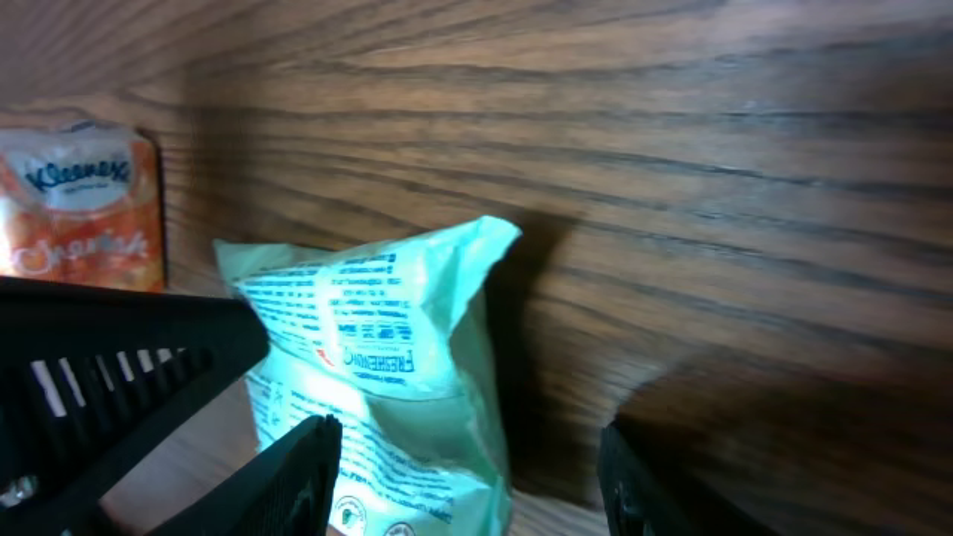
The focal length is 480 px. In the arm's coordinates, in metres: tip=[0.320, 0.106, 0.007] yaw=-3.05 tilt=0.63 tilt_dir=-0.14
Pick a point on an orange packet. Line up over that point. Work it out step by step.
Orange packet: pixel (81, 225)
Going straight down, the gripper lands at: (471, 443)
Gap right in the picture ≈ -0.181 m
Gap up in the picture ≈ 0.022 m
Picture right, in the arm's axes = (cos(yaw), sin(yaw)) = (cos(-3.05), sin(-3.05)) = (-0.996, -0.091)
Picture up, in the arm's axes = (-sin(yaw), cos(yaw)) = (0.091, -0.996)
Move = gap right × picture right + gap up × picture up = -0.181 × (-0.996, -0.091) + 0.022 × (0.091, -0.996) = (0.182, -0.005) m
Goal = tip + move = (0.320, 0.106) + (0.182, -0.005) = (0.502, 0.101) m
Length of the move = √(0.182² + (-0.005)²) = 0.182 m
Lined up before moving (within 0.02 m)? 0.182 ≥ 0.02, so no
